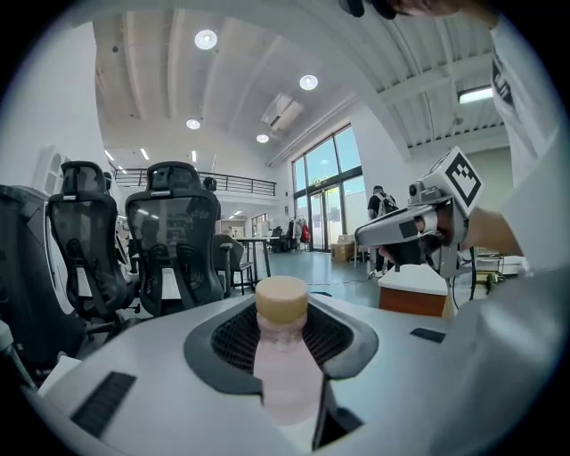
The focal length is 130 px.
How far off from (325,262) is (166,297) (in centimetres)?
321.7

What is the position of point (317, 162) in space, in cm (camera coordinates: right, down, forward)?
(127.3, -250.5, 469.2)

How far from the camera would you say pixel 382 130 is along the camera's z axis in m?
2.409

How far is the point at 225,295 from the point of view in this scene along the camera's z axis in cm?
82.6

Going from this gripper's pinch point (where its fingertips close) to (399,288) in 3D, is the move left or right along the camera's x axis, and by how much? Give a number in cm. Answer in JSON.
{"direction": "right", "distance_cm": 62.6}

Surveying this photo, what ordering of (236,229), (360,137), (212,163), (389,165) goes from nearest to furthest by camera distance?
(389,165) < (360,137) < (212,163) < (236,229)

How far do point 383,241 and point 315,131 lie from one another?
212.61 inches

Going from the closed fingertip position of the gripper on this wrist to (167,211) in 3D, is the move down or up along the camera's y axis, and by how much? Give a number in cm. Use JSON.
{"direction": "up", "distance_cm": 13.2}

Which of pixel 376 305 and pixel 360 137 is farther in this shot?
pixel 360 137

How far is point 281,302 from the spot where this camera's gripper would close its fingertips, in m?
0.039

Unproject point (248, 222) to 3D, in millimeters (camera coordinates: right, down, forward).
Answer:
(-1659, -301, 6105)

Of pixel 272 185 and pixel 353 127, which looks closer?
pixel 353 127

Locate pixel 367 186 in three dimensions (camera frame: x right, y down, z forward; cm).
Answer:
(209.7, -105.9, 297.4)

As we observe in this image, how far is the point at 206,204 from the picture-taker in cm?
57.8

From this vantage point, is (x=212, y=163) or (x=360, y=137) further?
(x=212, y=163)

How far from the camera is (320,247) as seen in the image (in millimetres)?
4778

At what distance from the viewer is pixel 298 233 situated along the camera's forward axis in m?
4.993

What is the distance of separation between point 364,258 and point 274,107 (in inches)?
202.82

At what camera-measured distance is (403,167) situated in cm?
222.5

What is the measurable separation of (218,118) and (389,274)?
6423 mm

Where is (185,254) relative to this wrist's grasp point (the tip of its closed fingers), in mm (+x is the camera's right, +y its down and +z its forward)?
(-502, 76, 474)

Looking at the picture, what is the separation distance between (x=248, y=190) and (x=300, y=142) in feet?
9.426

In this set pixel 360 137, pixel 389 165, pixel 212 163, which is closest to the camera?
pixel 389 165

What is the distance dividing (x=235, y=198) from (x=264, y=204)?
126.8 cm

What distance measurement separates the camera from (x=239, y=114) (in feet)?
12.804

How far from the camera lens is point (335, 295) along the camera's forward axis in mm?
1471

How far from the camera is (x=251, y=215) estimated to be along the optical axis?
20.933ft
